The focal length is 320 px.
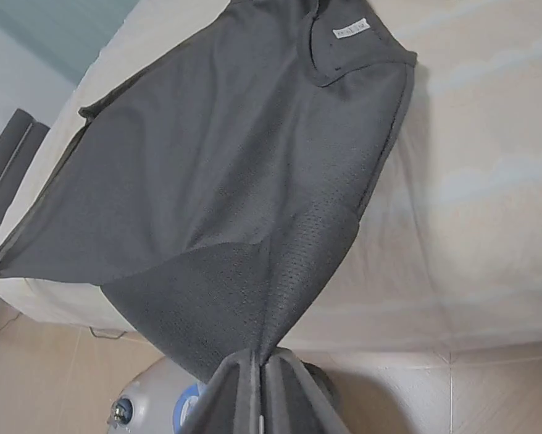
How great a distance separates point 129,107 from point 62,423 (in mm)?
1202

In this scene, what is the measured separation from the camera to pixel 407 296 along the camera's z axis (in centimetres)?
18.3

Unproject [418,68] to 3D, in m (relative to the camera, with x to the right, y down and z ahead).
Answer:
(0.108, -0.104, 0.204)

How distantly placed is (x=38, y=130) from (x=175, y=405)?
7.883 feet

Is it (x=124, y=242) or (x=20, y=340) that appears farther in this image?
(x=20, y=340)

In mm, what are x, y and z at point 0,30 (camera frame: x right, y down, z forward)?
(-2055, -1375, 1688)

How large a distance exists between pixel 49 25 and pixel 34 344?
6.836ft

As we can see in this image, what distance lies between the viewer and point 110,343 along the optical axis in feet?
3.244

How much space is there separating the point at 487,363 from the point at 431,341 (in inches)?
12.14

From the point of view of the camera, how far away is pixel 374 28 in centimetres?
22.6

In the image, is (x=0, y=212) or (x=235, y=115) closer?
(x=235, y=115)

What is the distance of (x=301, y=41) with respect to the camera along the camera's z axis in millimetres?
265

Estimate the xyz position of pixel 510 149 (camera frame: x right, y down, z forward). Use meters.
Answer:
(0.129, -0.034, 0.147)

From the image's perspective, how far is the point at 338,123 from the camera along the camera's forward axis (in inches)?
7.87

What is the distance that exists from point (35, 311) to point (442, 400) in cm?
87.0

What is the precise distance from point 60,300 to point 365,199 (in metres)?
0.540

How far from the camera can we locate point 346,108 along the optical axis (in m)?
0.202

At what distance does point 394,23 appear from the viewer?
0.238 meters

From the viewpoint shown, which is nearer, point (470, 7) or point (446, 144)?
point (446, 144)

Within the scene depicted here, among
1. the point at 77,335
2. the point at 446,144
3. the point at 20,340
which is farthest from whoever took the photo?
the point at 20,340

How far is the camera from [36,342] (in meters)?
1.302

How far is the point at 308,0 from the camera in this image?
0.293m

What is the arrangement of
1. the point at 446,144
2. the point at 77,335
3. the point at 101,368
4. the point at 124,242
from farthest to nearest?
the point at 77,335
the point at 101,368
the point at 124,242
the point at 446,144
